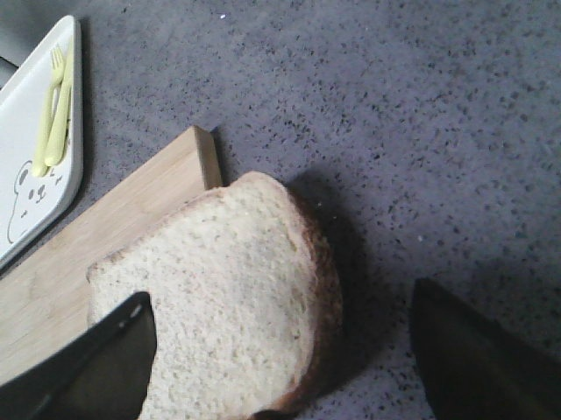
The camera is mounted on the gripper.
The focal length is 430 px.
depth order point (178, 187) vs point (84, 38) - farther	point (84, 38)
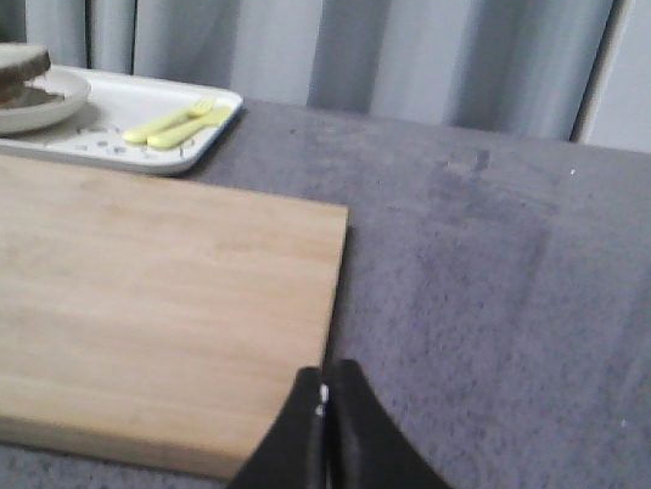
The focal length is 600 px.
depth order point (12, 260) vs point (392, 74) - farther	point (392, 74)
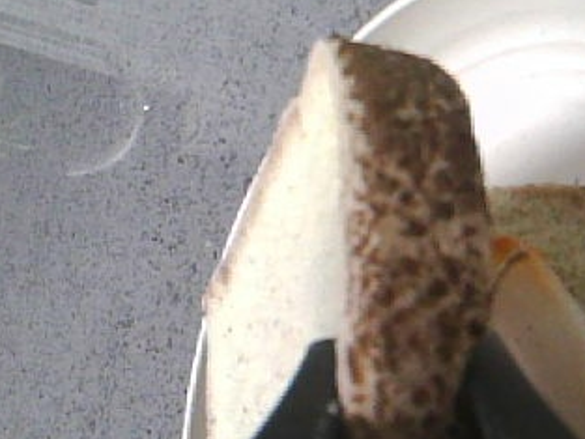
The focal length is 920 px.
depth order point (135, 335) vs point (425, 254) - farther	point (135, 335)
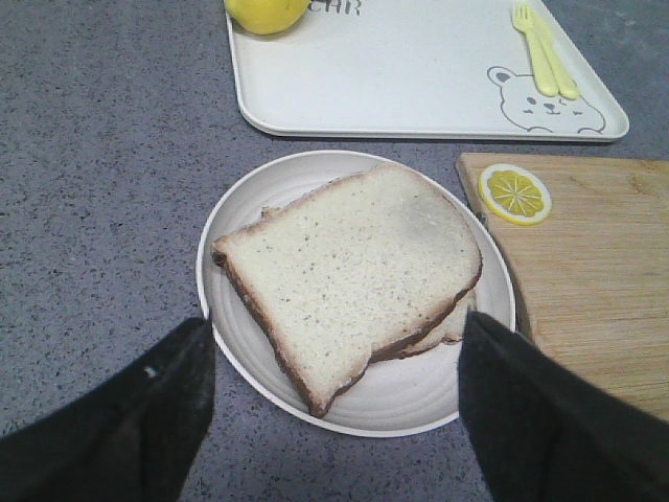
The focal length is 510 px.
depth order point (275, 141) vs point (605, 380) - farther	point (275, 141)
